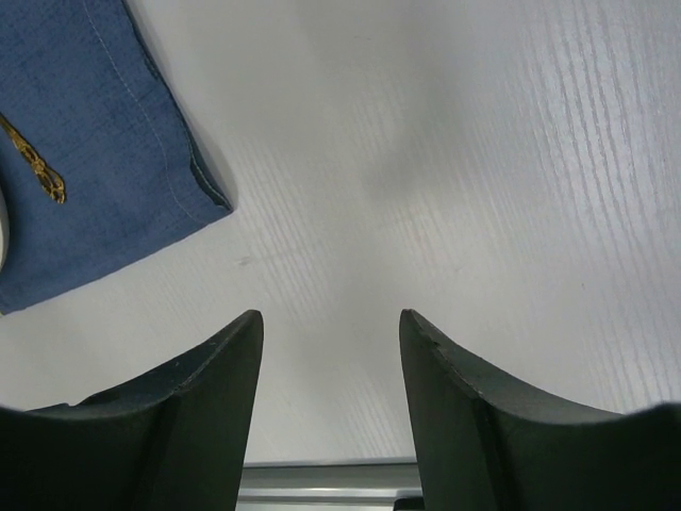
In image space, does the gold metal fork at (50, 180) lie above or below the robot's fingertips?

above

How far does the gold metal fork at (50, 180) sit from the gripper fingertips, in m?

0.245

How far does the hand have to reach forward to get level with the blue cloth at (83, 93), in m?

0.149

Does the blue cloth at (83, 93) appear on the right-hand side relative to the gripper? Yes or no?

no

